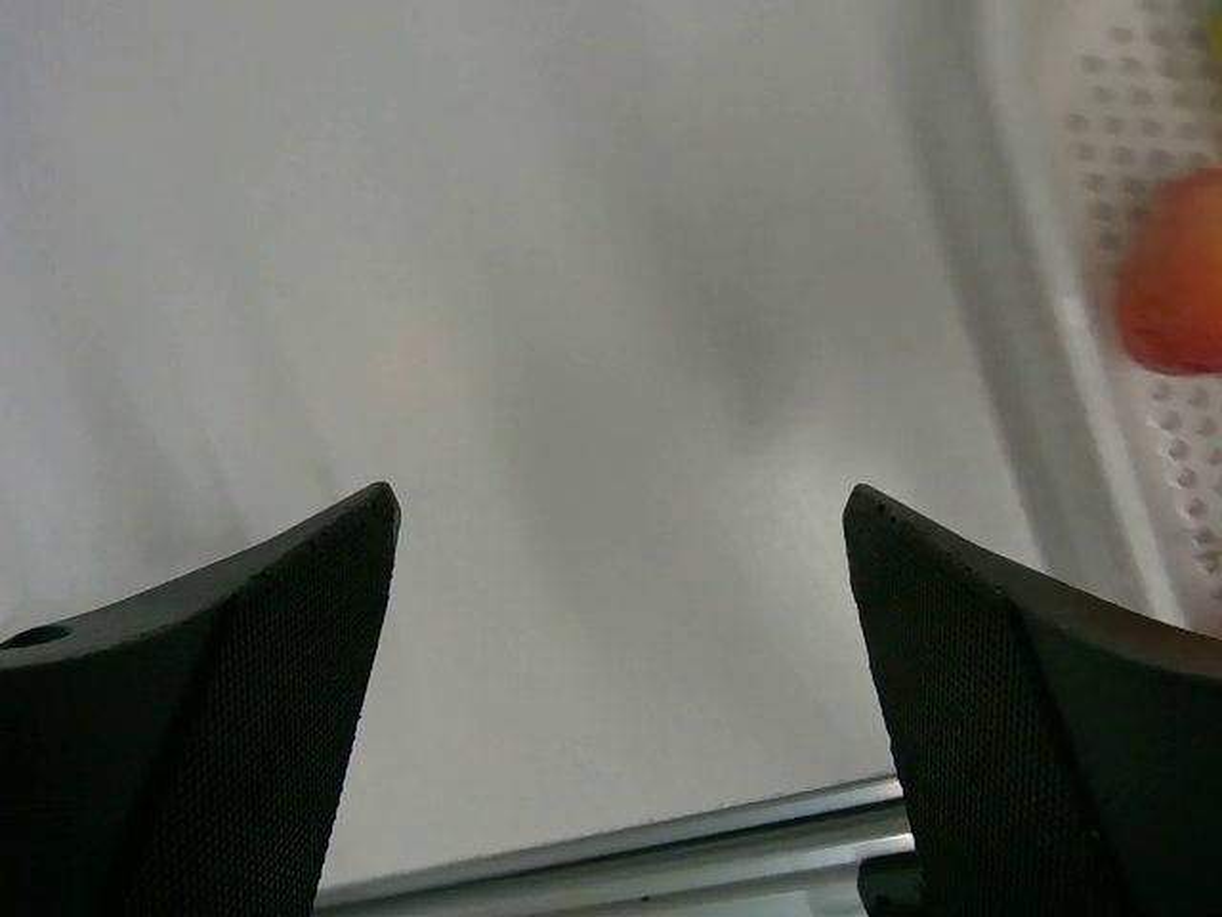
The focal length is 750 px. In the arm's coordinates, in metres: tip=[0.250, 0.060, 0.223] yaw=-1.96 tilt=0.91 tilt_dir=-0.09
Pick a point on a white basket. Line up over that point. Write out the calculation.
White basket: pixel (1100, 86)
Spot straight below the gripper: (783, 484)
Error right in the picture: about 0.123 m
Error up in the picture: about 0.155 m
Picture right, in the arm's axes = (cos(yaw), sin(yaw)) = (cos(-1.96), sin(-1.96)) = (-0.379, -0.925)
Picture up, in the arm's axes = (-sin(yaw), cos(yaw)) = (0.925, -0.379)
Move = error right * picture right + error up * picture up = 0.123 * (-0.379, -0.925) + 0.155 * (0.925, -0.379) = (0.097, -0.173) m
New position = tip + move = (0.250, 0.060) + (0.097, -0.173) = (0.347, -0.113) m
Length of the move = sqrt(0.097^2 + (-0.173)^2) = 0.198 m
Lined up to begin with (within 0.02 m)? 0.198 >= 0.02, so no
